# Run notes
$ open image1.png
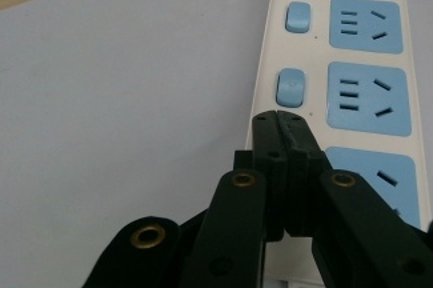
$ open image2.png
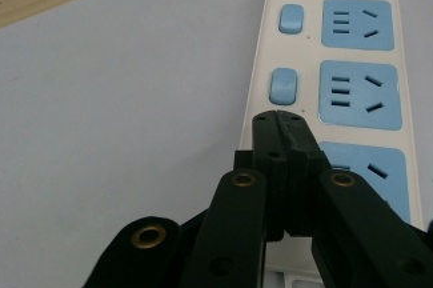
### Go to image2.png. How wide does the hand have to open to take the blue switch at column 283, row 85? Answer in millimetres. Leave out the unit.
11

